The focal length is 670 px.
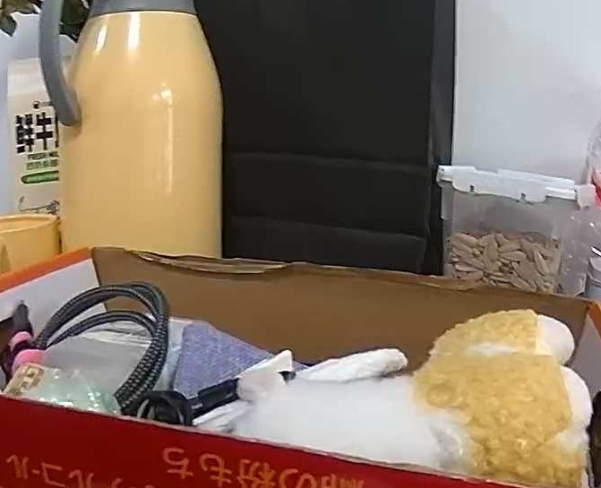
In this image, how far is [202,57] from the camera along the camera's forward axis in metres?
0.540

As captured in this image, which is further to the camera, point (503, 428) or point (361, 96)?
point (361, 96)

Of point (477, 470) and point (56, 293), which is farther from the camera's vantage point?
point (56, 293)

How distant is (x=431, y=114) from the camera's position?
0.558 metres

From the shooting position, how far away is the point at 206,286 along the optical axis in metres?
0.425

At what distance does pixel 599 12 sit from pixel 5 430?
0.629m

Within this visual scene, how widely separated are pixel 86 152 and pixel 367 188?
9.47 inches

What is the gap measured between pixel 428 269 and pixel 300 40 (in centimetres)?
24.2

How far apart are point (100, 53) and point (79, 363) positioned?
0.288 meters

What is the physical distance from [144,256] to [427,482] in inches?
12.22

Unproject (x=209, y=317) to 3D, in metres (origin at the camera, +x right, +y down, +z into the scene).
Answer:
(-0.059, 0.047, 0.428)

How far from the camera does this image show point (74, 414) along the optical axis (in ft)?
0.618

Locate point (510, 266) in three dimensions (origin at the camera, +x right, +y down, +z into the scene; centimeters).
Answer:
(17.0, 1.3, 53.0)

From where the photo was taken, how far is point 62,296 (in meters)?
0.407

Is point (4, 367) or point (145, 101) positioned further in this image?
point (145, 101)

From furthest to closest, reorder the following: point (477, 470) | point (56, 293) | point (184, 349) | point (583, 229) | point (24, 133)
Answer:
point (24, 133)
point (583, 229)
point (56, 293)
point (184, 349)
point (477, 470)

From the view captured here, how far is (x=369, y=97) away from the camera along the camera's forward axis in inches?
22.78

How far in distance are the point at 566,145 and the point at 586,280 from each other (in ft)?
0.535

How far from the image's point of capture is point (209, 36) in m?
0.643

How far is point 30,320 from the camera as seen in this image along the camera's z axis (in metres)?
0.374

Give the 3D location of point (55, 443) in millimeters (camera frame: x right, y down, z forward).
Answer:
(-78, 60, 194)

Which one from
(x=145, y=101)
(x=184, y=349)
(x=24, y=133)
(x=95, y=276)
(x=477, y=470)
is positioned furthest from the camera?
(x=24, y=133)

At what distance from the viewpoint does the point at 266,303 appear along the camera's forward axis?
415 mm
